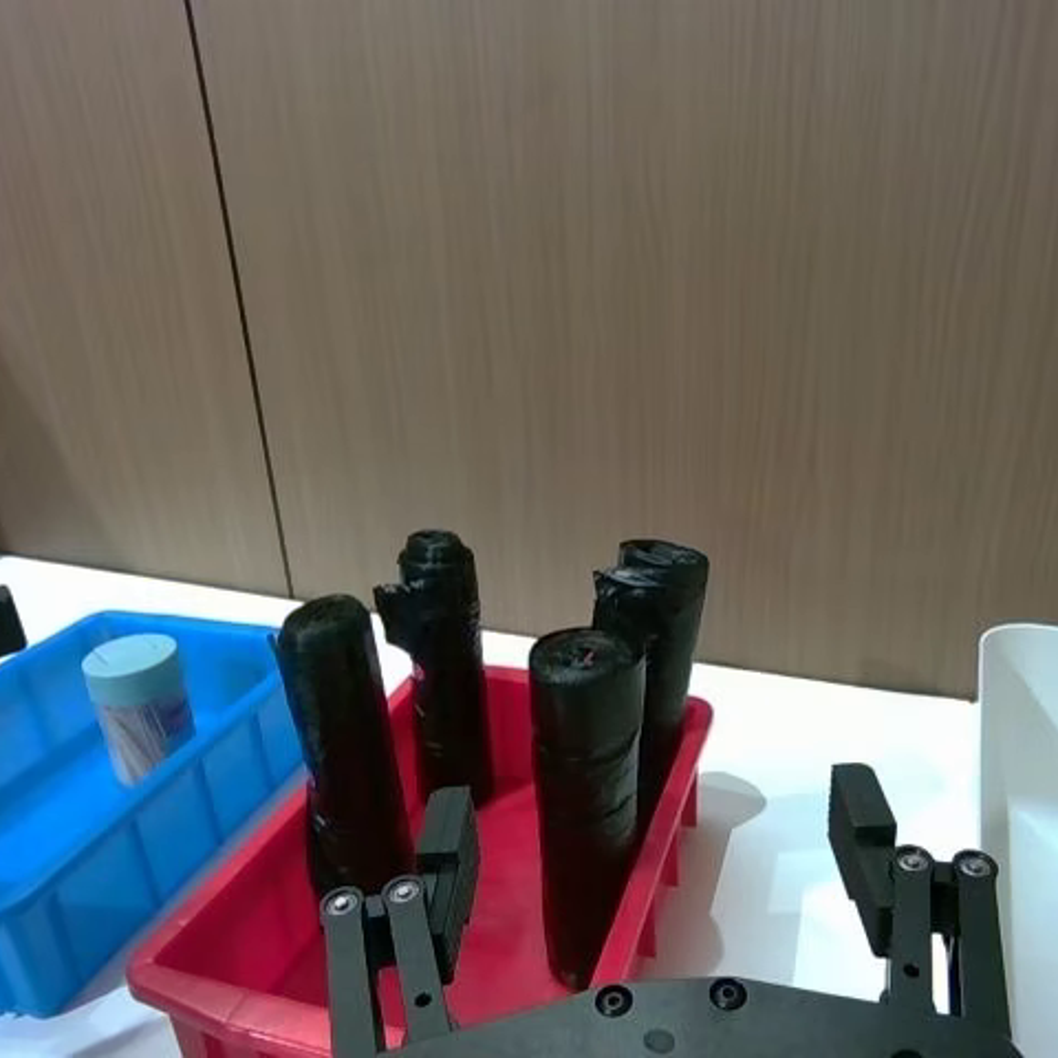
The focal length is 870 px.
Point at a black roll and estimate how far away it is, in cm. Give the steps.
Position in the image: (325, 651)
Edge pixels: (302, 752), (391, 737)
Apparent size = √((391 - 302)² + (752 - 737)²) = 90 px
Real size ≈ 3.8 cm
Distance from the camera = focal length × real size / apparent size = 870 × 3.8 / 90 = 36.7 cm
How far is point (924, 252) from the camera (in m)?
0.515
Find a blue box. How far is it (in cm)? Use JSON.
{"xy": [56, 858], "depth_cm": 36.6}
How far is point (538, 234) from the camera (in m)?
0.585
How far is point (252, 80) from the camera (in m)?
0.609
